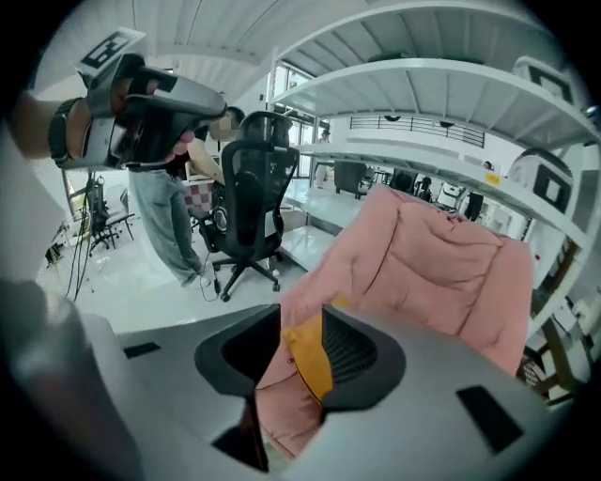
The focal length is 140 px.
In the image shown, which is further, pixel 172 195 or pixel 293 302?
pixel 172 195

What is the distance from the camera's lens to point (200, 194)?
1020mm

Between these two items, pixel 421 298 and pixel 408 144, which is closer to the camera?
pixel 421 298

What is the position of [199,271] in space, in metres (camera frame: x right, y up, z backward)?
(-0.964, -0.317, -1.144)

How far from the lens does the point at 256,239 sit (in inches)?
32.24

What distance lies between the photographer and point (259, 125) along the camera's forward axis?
0.52 m

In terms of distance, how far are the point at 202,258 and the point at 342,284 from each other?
1524 mm

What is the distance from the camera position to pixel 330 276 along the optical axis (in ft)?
1.26

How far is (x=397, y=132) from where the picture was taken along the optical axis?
4.23 metres

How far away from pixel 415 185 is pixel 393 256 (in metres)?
2.43

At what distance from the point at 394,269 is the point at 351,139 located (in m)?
7.45

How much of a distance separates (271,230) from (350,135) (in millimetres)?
7294

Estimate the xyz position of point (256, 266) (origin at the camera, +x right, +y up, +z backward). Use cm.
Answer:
(-38.7, -24.1, -116.9)

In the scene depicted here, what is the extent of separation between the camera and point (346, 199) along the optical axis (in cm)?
121.0

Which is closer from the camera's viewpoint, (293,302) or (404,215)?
(293,302)

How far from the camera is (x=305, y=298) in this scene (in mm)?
341

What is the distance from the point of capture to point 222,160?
0.50 metres
